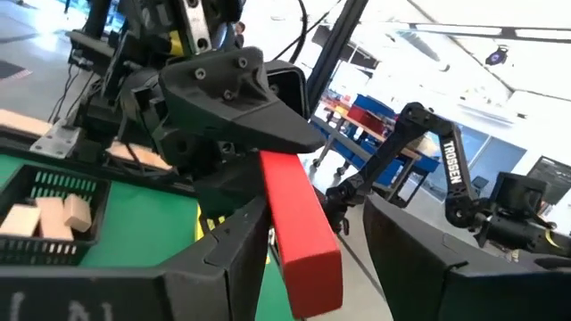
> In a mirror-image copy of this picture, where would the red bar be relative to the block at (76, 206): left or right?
Left
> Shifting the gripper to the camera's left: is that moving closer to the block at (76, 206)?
Yes
